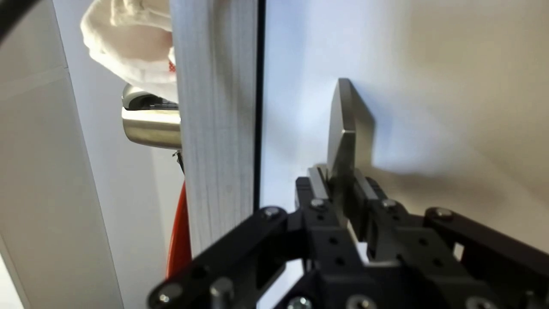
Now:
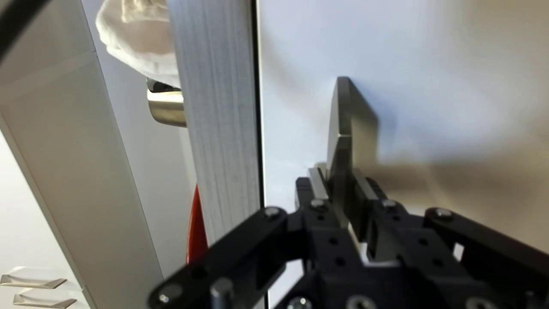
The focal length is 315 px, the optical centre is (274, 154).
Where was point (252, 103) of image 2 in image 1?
[252, 106]
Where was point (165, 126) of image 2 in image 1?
[138, 147]
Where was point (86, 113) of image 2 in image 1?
[52, 131]
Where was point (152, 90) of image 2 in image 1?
[127, 108]
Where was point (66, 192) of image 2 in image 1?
[23, 216]
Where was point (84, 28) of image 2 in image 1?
[57, 43]
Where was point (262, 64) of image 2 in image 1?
[265, 66]
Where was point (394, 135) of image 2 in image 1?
[395, 143]
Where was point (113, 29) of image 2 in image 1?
[100, 33]
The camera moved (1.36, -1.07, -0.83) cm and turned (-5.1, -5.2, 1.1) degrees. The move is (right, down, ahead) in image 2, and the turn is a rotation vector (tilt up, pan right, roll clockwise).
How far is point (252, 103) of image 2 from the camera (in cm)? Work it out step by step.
In image 1: (252, 106)
Lens distortion: small
Without the rotation = (252, 106) rotated by (5.1, 5.2, -1.1) degrees = (279, 77)
Disparity in x = 279 - 252 = 27 px
Pixels from centre = 279 - 274 = 5 px
Depth = (focal length × move right - pixels from centre × move ahead) / disparity = (315 × 1.36 - 5 × (-0.83)) / 27 = (428.4 - (-4.15)) / 27 = 432.55 / 27 = 16.0 cm
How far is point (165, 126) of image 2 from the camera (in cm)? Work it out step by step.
In image 1: (138, 147)
Lens distortion: small
Without the rotation = (138, 147) rotated by (5.1, 5.2, -1.1) degrees = (170, 122)
Disparity in x = 170 - 165 = 5 px, too small to triangulate
Depth by eye ≈ 88.0 cm
